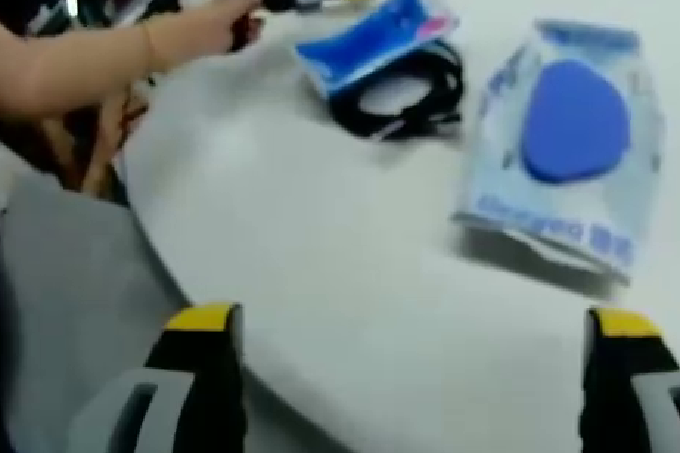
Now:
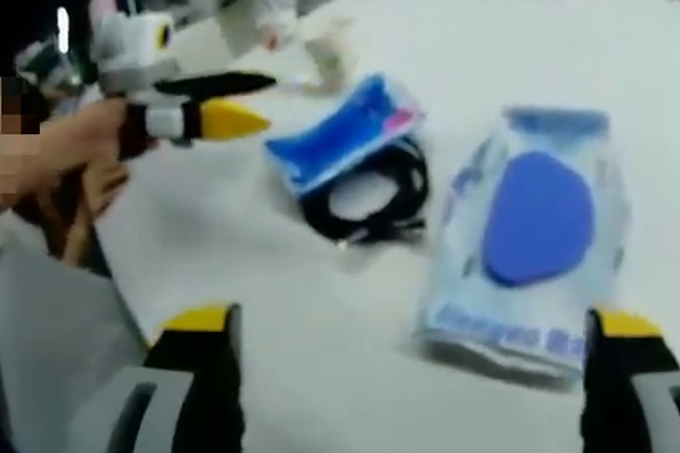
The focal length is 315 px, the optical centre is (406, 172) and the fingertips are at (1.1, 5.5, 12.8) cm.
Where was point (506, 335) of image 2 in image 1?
[549, 226]
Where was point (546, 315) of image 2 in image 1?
[588, 210]
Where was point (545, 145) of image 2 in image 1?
[578, 55]
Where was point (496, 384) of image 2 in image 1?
[532, 283]
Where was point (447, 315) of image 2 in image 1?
[488, 203]
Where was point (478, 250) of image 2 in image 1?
[516, 146]
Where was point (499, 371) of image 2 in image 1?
[539, 265]
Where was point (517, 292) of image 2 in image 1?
[557, 188]
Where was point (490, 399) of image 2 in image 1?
[529, 299]
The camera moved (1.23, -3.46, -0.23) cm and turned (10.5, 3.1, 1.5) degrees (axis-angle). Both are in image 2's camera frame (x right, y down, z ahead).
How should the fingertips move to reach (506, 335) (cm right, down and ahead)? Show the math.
Same point in image 1: (549, 226)
Lens distortion: too large to triangulate
Depth by eye ~ 14.2 cm
Right of the camera ~ 5.2 cm
Down from the camera ~ 8.5 cm
Offset = (right, down, depth) - fingertips = (5.2, 8.5, 14.2) - (1.1, 5.5, 12.8) = (4.1, 3.0, 1.4) cm
If I closed now, would that point be between the fingertips? no
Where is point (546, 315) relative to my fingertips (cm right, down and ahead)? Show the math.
Same point in image 1: (588, 210)
Lens distortion: too large to triangulate
Depth by eye ~ 15.7 cm
Right of the camera ~ 8.2 cm
Down from the camera ~ 8.3 cm
Offset = (right, down, depth) - fingertips = (8.2, 8.3, 15.7) - (1.1, 5.5, 12.8) = (7.1, 2.8, 2.9) cm
If I closed now, would that point be between the fingertips? no
